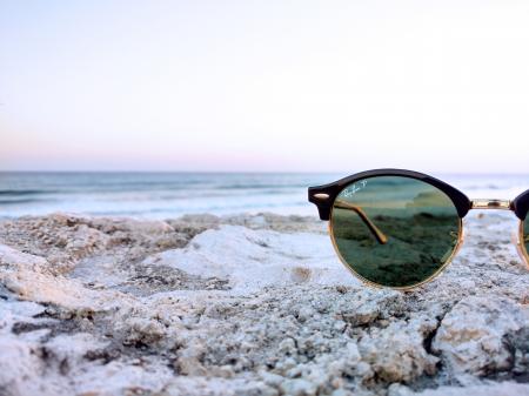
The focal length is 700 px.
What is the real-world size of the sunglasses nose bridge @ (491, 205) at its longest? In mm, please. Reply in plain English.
Somewhere around 17 mm.
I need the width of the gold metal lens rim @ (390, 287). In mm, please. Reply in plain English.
Just about 47 mm.
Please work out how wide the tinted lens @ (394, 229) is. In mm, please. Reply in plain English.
Close to 55 mm.
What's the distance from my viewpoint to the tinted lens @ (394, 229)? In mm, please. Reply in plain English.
311 mm.
